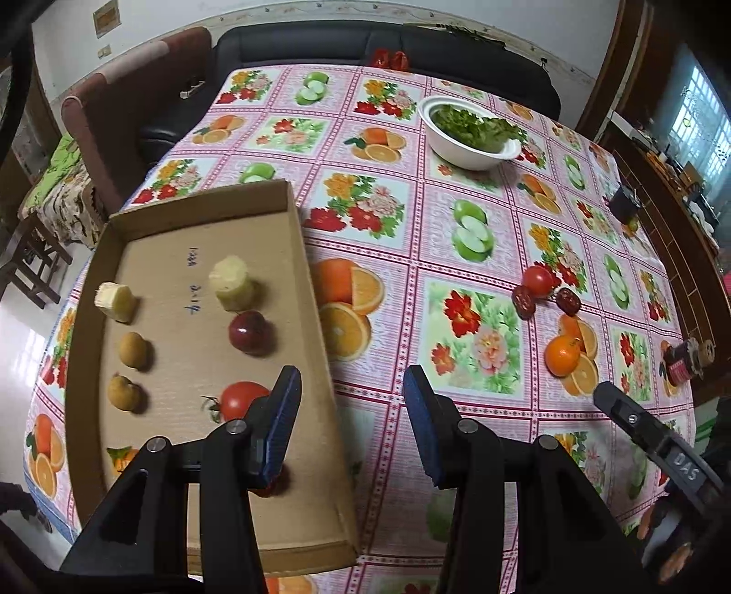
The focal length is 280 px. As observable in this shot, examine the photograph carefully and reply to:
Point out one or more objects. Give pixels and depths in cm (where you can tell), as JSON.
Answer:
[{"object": "tabletop", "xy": [389, 293], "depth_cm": 23.2}, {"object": "dark red fruit", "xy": [249, 332], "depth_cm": 18.0}, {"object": "tomato", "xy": [242, 399]}, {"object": "dark cup", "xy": [625, 204]}, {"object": "box", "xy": [297, 304], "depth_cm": 21.8}, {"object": "dark sofa", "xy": [320, 46]}]

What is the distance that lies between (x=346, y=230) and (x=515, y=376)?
0.665 feet

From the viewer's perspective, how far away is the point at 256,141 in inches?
12.86

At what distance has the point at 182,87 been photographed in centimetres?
95.5

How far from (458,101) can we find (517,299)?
12.30 inches

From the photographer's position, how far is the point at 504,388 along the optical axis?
0.643 feet

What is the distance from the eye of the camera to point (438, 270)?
0.247 metres

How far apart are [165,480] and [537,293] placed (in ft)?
0.940

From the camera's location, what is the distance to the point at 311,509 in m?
0.145

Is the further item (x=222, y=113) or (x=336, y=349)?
(x=222, y=113)

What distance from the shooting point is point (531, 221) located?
0.290 metres

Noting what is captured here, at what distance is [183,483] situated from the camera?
0.203 ft

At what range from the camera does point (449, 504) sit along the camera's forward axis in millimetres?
151

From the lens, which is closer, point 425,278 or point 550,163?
point 425,278

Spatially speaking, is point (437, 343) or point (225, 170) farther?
point (225, 170)

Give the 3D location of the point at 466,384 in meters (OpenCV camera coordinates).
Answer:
(0.089, 0.066, 0.197)

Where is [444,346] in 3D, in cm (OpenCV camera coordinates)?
(7.3, 3.7, 21.2)

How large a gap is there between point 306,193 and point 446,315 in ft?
0.619
